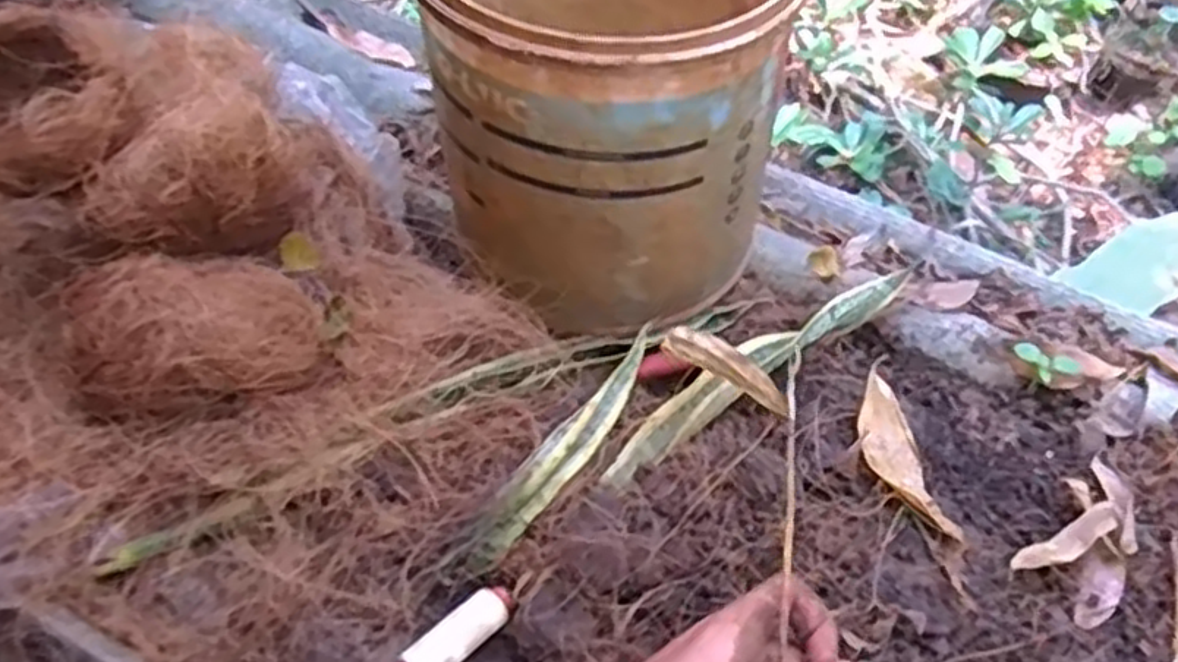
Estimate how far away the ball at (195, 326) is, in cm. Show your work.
Edge pixels: (62, 339), (324, 321)
Real size ~ 12.0 cm
Size in pixels = sqrt((324 - 62)**2 + (339 - 321)**2) = 263 px
Focal length ~ 950 px
Depth = focal length * real size / size in pixels = 950 * 12.0 / 263 = 43.3 cm
